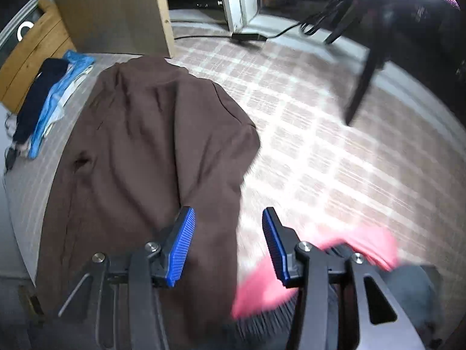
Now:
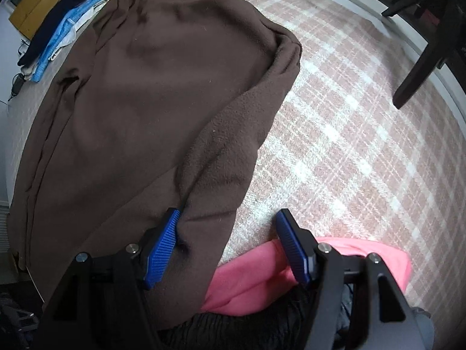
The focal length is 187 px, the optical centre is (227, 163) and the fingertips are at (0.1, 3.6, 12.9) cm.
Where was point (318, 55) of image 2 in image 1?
[278, 107]
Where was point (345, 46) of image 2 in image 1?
[297, 90]
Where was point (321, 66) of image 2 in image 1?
[281, 116]
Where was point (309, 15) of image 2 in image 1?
[265, 70]
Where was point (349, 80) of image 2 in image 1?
[304, 119]
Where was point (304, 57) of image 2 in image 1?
[268, 112]
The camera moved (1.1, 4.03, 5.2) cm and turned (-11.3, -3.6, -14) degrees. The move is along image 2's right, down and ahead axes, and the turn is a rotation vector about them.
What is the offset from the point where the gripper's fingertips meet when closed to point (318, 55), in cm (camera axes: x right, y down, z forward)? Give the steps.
In image 1: (278, 107)
Lens distortion: too large to triangulate
Depth ≈ 14.3 cm
Right of the camera ≈ 8.9 cm
Down from the camera ≈ -10.5 cm
From the fingertips = (right, down, depth) - fingertips = (8.9, -10.5, 14.3) - (0.1, 3.6, 12.9) = (8.8, -14.1, 1.4) cm
Is that point where the fingertips would close? no
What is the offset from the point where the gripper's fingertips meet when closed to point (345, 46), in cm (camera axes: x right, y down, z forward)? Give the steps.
In image 1: (297, 90)
Lens distortion: too large to triangulate
Depth ≈ 14.1 cm
Right of the camera ≈ 12.7 cm
Down from the camera ≈ -12.5 cm
From the fingertips = (right, down, depth) - fingertips = (12.7, -12.5, 14.1) - (0.1, 3.6, 12.9) = (12.6, -16.1, 1.2) cm
Is that point where the fingertips would close? no
